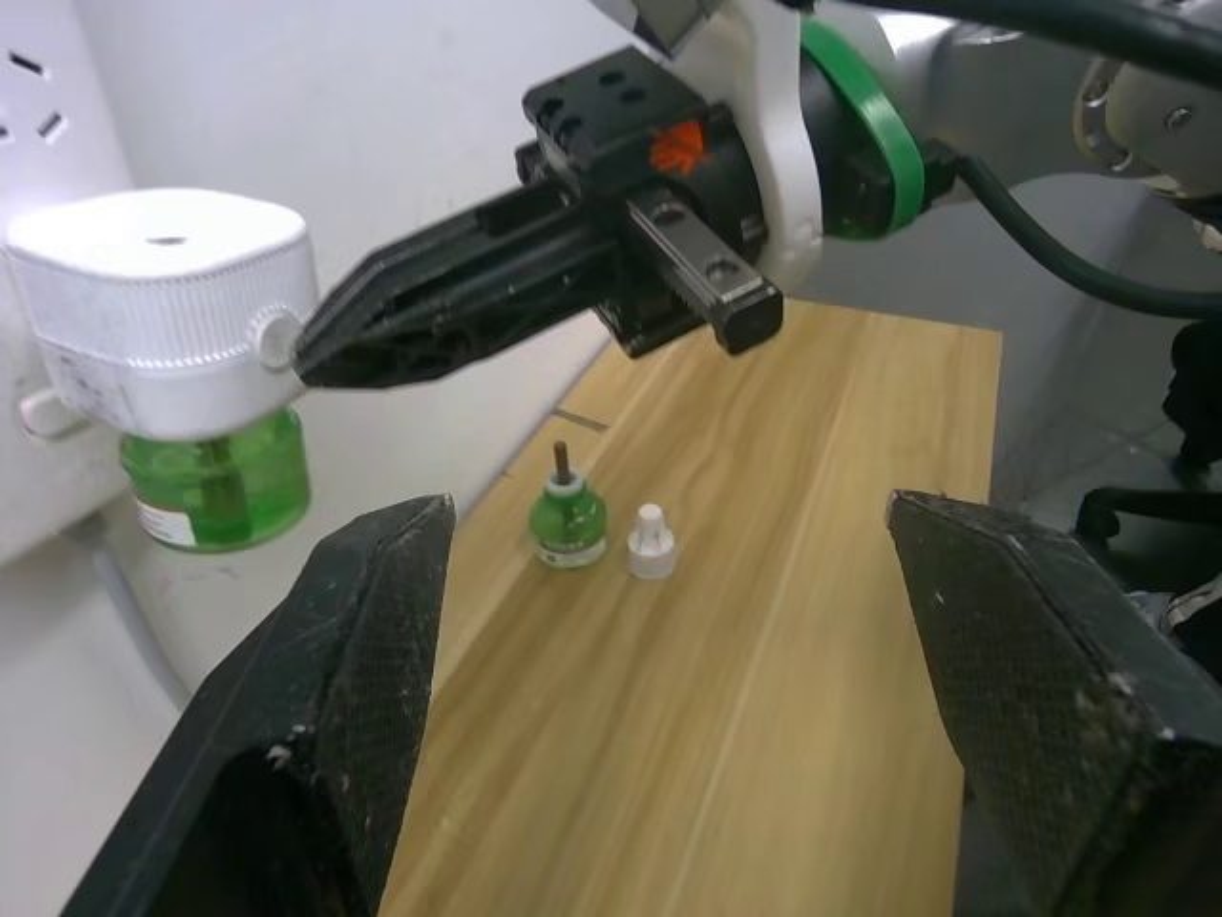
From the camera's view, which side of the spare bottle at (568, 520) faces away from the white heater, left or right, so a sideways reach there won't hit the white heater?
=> right
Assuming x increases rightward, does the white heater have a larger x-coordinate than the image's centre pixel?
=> no
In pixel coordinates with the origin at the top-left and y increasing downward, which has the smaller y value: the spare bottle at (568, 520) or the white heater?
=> the white heater
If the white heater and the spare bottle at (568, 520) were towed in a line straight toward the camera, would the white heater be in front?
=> yes
